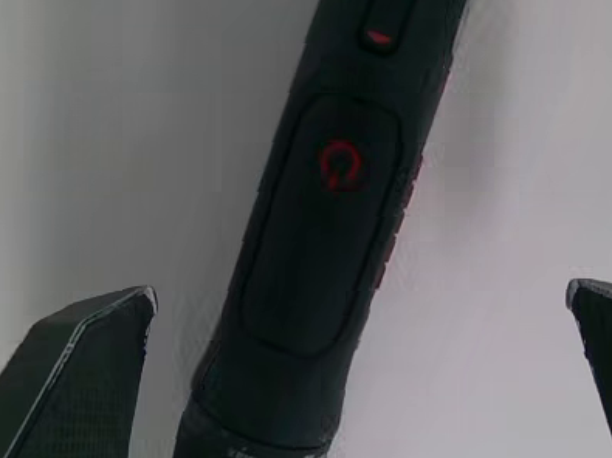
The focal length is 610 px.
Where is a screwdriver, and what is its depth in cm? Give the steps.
Pixel: (261, 420)
Edge pixels: (246, 235), (381, 278)
Size in the image = sqrt((381 - 246)^2 + (278 - 235)^2) = 142 px
Physical size ≈ 3.0 cm
Depth = focal length * physical size / size in the image = 610 * 3.0 / 142 = 12.9 cm
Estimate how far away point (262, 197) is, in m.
0.127
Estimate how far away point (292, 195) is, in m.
0.122
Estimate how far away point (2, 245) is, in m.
0.169
